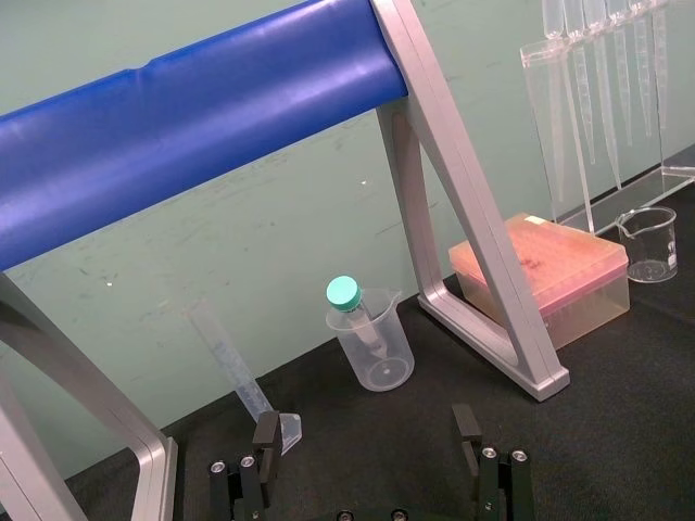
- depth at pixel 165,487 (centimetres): 34
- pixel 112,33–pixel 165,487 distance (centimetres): 53
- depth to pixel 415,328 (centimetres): 39
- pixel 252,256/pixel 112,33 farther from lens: pixel 252,256
